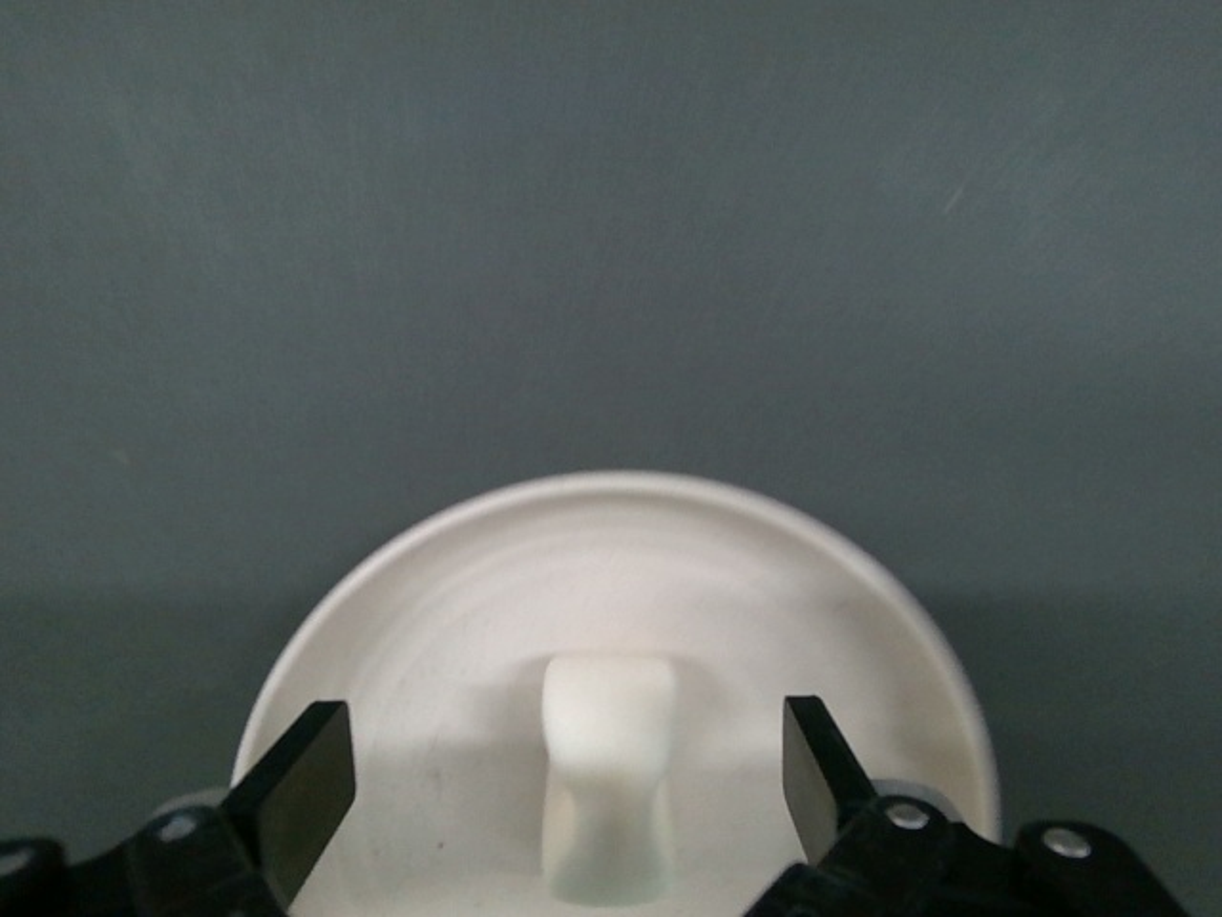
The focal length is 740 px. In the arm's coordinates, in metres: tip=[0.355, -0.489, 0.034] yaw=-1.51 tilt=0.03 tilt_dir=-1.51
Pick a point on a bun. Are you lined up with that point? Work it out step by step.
Bun: pixel (610, 791)
Going straight down, the gripper lands at: (574, 681)
Gap right in the image ≈ 0.008 m
Gap up in the image ≈ -0.028 m
Image right, in the arm's axes = (cos(yaw), sin(yaw)) = (cos(-1.51), sin(-1.51)) = (0.061, -0.998)
Image up, in the arm's axes = (-sin(yaw), cos(yaw)) = (0.998, 0.061)
Move = gap right × image right + gap up × image up = 0.008 × (0.061, -0.998) + (-0.028) × (0.998, 0.061) = (-0.027, -0.010) m
Target = tip + move = (0.355, -0.489) + (-0.027, -0.010) = (0.328, -0.499) m
Length of the move = √((-0.027)² + (-0.010)²) = 0.029 m
Lined up (within 0.02 m)? 0.029 ≥ 0.02, so no
